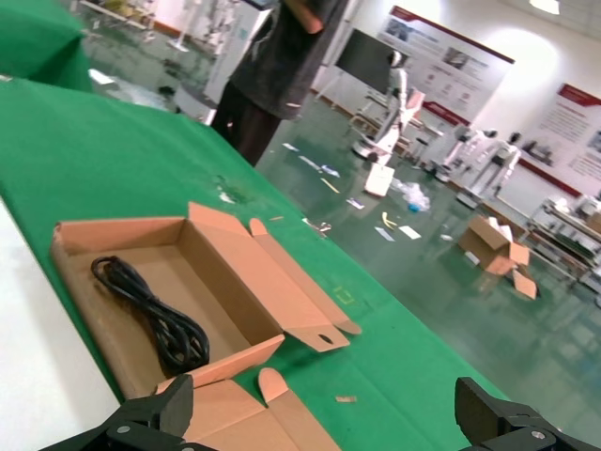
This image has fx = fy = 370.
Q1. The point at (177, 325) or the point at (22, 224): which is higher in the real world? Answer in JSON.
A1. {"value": "point at (177, 325)"}

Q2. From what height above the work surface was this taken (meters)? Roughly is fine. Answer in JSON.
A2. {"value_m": 0.35}

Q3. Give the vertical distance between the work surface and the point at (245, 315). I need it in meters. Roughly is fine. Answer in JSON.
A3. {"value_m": 0.02}

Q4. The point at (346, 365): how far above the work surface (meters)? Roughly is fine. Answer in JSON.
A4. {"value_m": 0.00}

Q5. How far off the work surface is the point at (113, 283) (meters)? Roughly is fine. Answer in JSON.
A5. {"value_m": 0.02}

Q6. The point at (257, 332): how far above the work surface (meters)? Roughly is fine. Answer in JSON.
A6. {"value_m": 0.02}

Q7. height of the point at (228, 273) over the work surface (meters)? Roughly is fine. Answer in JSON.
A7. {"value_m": 0.04}

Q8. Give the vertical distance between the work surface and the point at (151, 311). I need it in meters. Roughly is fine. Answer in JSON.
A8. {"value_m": 0.03}

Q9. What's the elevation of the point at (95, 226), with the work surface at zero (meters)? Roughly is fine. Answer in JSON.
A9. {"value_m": 0.04}

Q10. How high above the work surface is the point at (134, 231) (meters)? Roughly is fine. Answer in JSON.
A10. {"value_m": 0.03}

